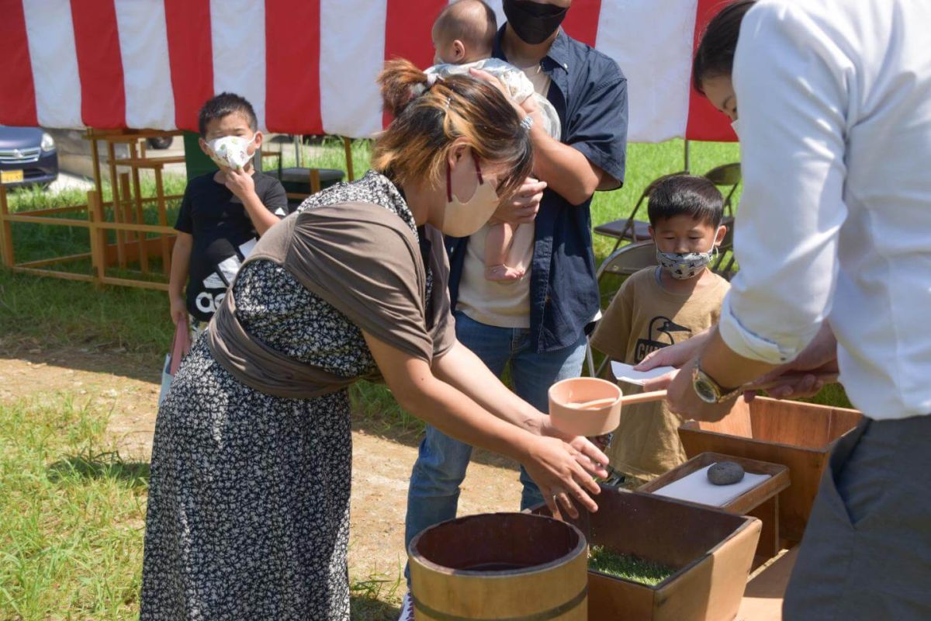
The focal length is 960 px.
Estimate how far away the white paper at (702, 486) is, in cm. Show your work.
Edges: (652, 493), (770, 476)
Actual size ≈ 23.6 cm
Apparent size = √((770 − 652)² + (493 − 476)²) = 119 px
Distance = focal length × actual size / apparent size = 960 × 23.6 / 119 = 190.4 cm
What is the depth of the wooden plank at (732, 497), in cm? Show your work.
Edges: (639, 487), (778, 511)
Actual size ≈ 28.7 cm
Apparent size = √((778 − 639)² + (511 − 487)²) = 141 px
Distance = focal length × actual size / apparent size = 960 × 28.7 / 141 = 195.4 cm
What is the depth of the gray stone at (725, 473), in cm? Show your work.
Edges: (706, 476), (745, 471)
Actual size ≈ 7.7 cm
Apparent size = √((745 − 706)² + (476 − 471)²) = 39 px
Distance = focal length × actual size / apparent size = 960 × 7.7 / 39 = 189.5 cm
